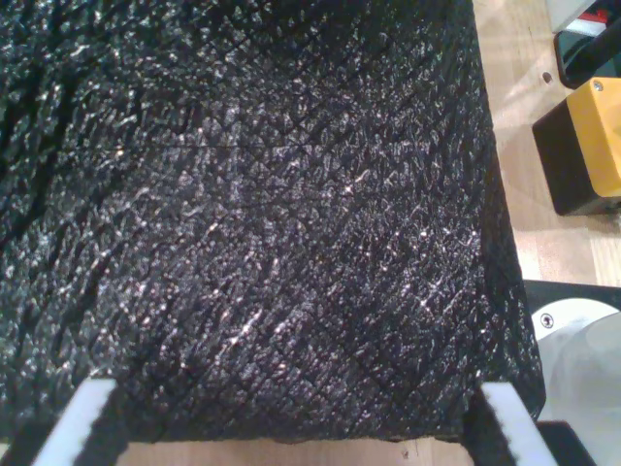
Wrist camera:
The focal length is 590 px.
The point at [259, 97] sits 25 centimeters from the camera.
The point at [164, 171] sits 22 centimeters from the camera.
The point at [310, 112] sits 25 centimeters from the camera.
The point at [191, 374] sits 20 centimeters from the camera.
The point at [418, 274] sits 24 centimeters from the camera.
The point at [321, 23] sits 28 centimeters from the camera.
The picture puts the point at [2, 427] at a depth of 18 centimeters.
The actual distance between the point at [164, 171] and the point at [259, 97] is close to 5 centimeters.
